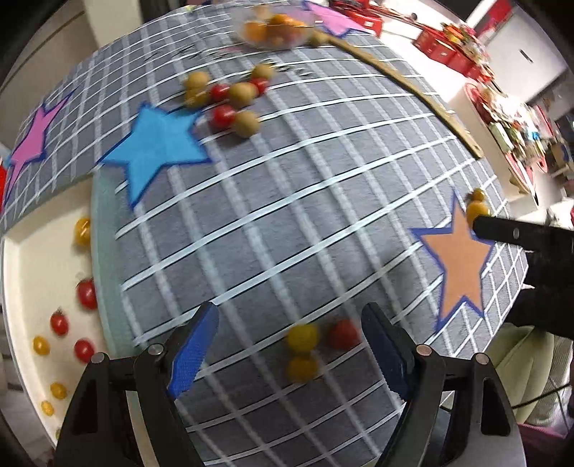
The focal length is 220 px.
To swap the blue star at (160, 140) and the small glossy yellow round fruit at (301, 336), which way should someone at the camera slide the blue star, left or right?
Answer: right
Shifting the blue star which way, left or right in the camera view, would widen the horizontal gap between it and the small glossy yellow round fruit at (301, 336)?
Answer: left
